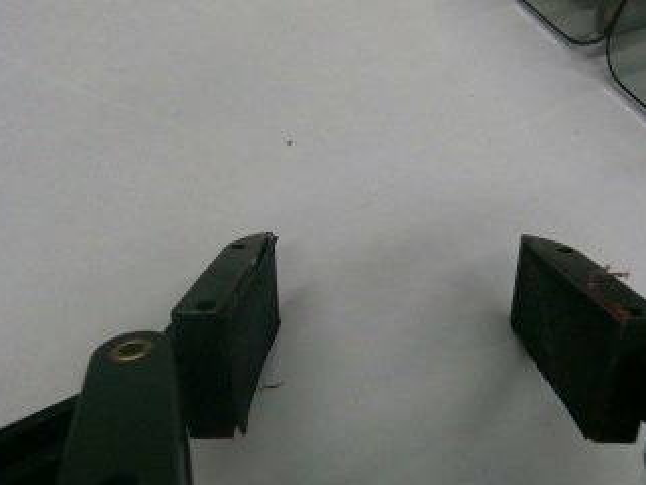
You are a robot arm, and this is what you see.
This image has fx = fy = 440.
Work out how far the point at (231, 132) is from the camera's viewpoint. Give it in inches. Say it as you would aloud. six inches
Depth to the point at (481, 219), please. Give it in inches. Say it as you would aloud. five inches
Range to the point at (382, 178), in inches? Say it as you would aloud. five inches
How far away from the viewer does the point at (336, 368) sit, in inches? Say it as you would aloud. four inches
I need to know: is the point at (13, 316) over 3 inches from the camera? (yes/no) yes
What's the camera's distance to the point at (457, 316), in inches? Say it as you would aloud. four inches
